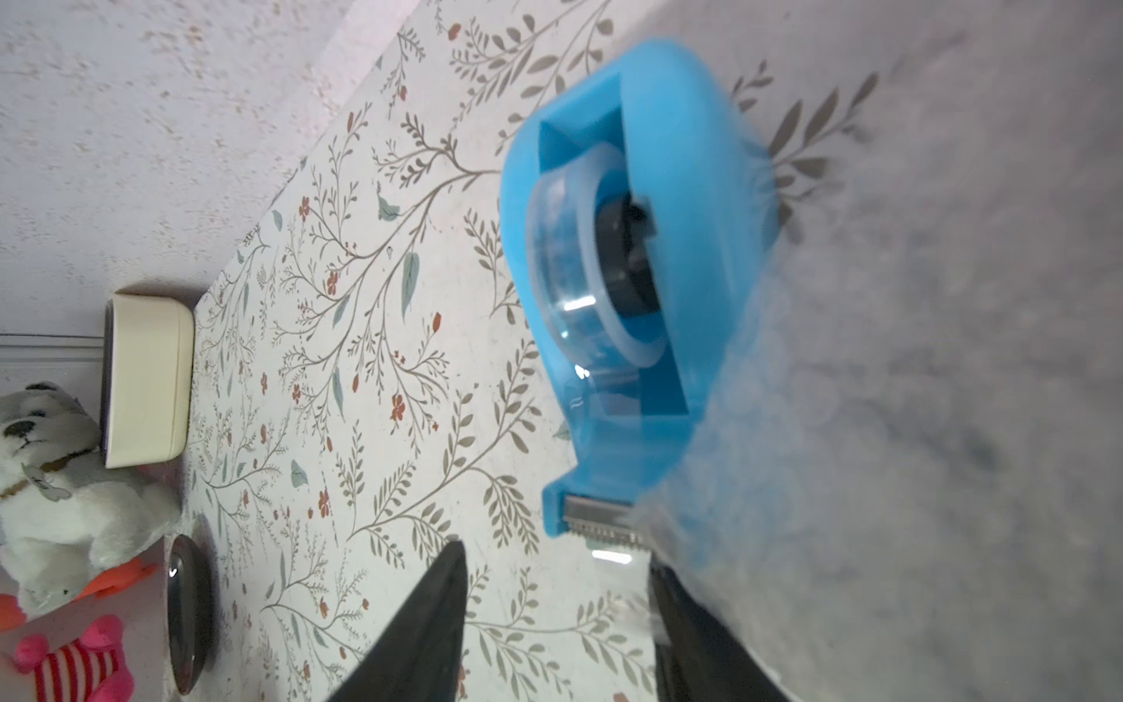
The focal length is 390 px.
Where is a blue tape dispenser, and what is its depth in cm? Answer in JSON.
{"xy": [637, 196], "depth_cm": 7.3}
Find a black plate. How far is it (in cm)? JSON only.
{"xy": [189, 578], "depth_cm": 43.2}
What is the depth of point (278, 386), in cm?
31.1
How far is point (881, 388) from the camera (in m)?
0.083
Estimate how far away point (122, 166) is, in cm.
32.4
